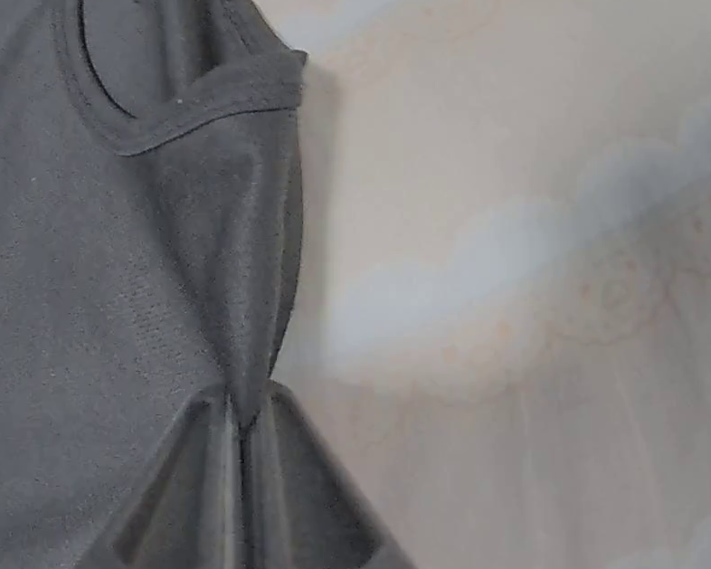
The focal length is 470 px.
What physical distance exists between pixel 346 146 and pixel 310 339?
4.5 cm

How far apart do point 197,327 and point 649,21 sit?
132 mm

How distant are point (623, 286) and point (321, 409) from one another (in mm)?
67

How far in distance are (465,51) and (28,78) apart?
14.2cm

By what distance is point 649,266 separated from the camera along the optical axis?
96mm

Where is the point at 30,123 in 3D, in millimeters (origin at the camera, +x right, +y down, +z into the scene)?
(-104, -48, 121)

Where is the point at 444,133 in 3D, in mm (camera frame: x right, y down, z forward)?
(22, -34, 107)

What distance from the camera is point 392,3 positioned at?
0.372 feet

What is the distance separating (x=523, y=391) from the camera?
0.098m

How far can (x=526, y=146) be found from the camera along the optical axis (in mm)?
103

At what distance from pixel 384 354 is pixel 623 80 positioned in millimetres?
83

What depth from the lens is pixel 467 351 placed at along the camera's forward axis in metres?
0.100

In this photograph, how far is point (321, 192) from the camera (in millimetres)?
109

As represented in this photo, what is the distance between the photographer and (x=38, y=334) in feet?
0.363

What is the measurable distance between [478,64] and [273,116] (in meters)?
0.052

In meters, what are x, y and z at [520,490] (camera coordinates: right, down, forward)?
(0.033, 0.041, 0.095)

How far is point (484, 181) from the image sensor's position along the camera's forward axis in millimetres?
104

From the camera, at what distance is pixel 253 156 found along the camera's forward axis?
0.100m
